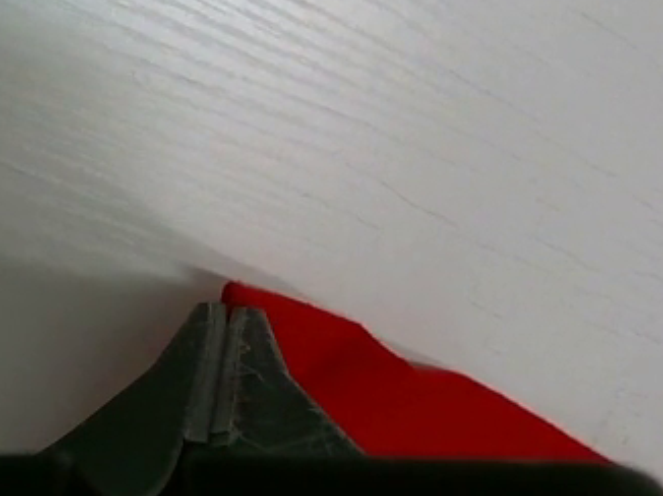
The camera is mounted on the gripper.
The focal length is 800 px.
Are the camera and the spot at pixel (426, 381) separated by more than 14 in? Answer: No
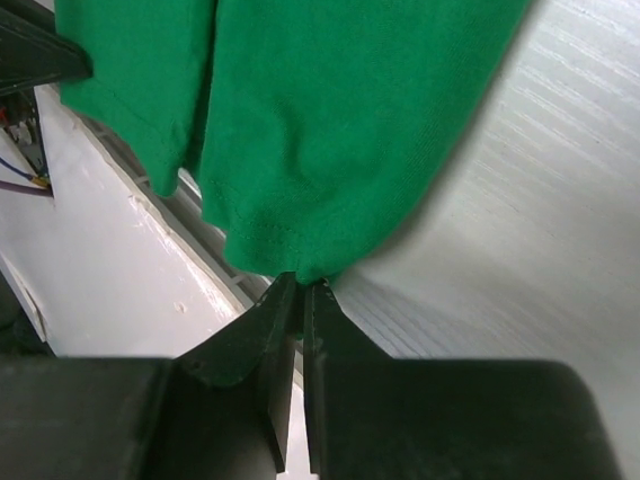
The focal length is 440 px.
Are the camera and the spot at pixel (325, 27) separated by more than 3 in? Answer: Yes
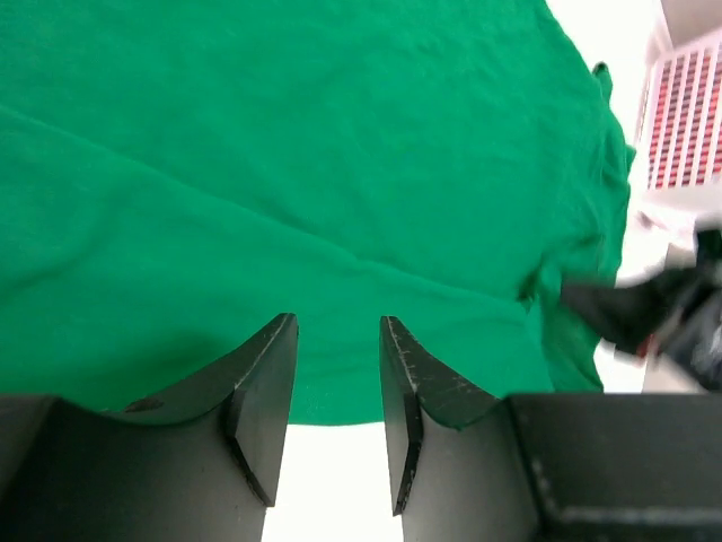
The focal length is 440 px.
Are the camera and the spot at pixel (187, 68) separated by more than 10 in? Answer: No
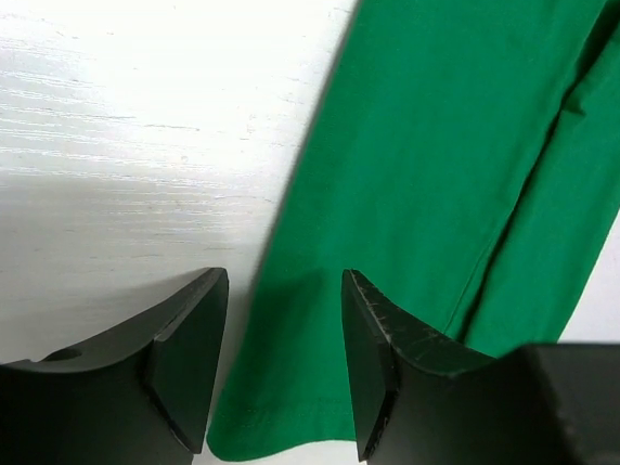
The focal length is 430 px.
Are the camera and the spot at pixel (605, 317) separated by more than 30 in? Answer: No
